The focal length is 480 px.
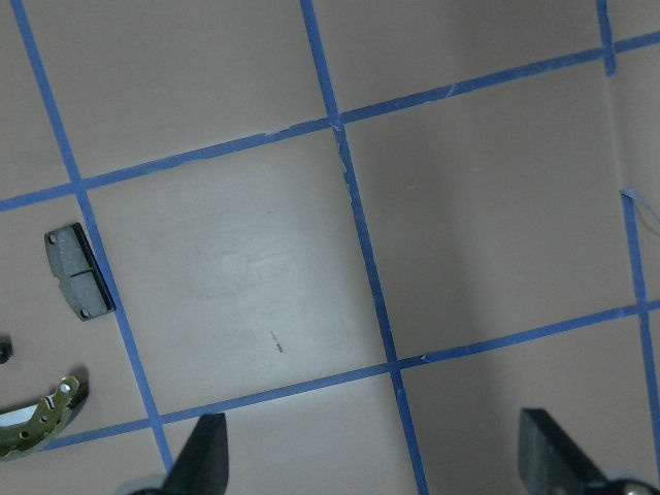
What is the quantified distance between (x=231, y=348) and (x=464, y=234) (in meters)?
0.245

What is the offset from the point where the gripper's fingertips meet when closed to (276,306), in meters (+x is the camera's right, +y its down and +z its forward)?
(-0.065, -0.003, 0.293)

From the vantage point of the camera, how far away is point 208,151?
42.8cm

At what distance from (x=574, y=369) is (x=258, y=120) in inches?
15.02

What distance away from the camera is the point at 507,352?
0.461 m

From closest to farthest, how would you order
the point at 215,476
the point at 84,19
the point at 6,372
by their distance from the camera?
the point at 215,476 → the point at 84,19 → the point at 6,372

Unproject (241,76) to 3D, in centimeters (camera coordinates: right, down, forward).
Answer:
(-7.9, -15.0, 41.6)

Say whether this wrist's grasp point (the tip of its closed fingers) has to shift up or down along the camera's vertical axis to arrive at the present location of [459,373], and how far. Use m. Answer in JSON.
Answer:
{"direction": "down", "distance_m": 0.063}

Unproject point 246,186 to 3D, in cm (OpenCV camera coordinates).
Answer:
(-7.8, -5.7, 43.3)

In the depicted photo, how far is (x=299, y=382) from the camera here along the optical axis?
466 mm

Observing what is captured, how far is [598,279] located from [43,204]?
0.517 meters

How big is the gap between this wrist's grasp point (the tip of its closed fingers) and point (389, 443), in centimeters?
34.9

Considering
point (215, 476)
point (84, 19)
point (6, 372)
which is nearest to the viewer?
point (215, 476)

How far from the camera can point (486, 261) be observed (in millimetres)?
445

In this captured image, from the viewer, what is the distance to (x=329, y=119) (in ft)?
1.386

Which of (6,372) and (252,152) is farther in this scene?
(6,372)

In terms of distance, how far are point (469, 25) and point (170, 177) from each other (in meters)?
0.293

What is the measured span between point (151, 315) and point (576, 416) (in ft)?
1.401

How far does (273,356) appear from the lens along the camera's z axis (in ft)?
1.515

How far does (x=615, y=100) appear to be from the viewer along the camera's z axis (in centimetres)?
41.8

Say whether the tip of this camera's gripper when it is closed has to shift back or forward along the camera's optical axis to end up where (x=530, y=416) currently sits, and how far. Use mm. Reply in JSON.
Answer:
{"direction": "back", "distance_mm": 23}

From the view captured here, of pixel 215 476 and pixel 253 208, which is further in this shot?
pixel 253 208

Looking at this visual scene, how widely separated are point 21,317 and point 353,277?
0.318 m

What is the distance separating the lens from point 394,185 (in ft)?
1.418

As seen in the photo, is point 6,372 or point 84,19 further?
point 6,372

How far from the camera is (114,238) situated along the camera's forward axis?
1.448 ft

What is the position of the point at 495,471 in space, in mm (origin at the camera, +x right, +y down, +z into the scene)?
(165, 225, 483)
